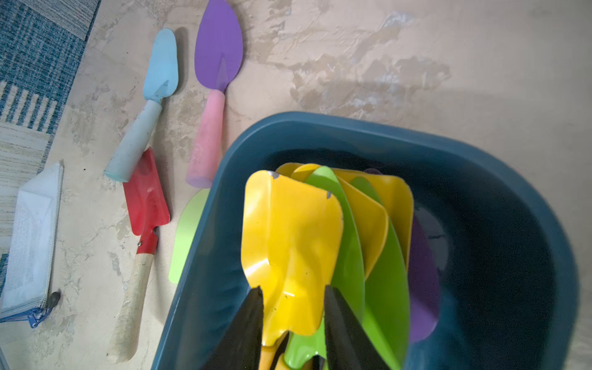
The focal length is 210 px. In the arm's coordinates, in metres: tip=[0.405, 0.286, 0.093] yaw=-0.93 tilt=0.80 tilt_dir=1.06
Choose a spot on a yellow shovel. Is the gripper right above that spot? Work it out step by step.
Yellow shovel: pixel (292, 244)
Spot straight below the gripper: (309, 290)
Gap right in the image ~ -0.009 m
Gap up in the image ~ 0.023 m
Image right, in the arm's axes = (cos(yaw), sin(yaw)) = (cos(-0.93), sin(-0.93)) = (0.598, -0.802)
Image up, in the arm's axes = (-sin(yaw), cos(yaw)) = (0.802, 0.598)
Move = gap right * image right + gap up * image up = -0.009 * (0.598, -0.802) + 0.023 * (0.802, 0.598) = (0.013, 0.021) m
Target = tip + move = (0.405, 0.286) + (0.013, 0.021) = (0.418, 0.307) m
Length of the move = sqrt(0.013**2 + 0.021**2) = 0.025 m
Lined up (within 0.02 m)? 0.025 >= 0.02, so no
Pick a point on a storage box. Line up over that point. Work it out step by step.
Storage box: pixel (480, 167)
Spot straight below the gripper: (309, 290)
Gap right in the image ~ 0.078 m
Gap up in the image ~ 0.051 m
Image right, in the arm's axes = (cos(yaw), sin(yaw)) = (cos(-0.93), sin(-0.93)) = (0.598, -0.802)
Image up, in the arm's axes = (-sin(yaw), cos(yaw)) = (0.802, 0.598)
Move = gap right * image right + gap up * image up = 0.078 * (0.598, -0.802) + 0.051 * (0.802, 0.598) = (0.088, -0.032) m
Target = tip + move = (0.405, 0.286) + (0.088, -0.032) = (0.493, 0.254) m
Length of the move = sqrt(0.088**2 + (-0.032)**2) = 0.094 m
Lined up to begin with (within 0.02 m)? 0.094 >= 0.02, so no
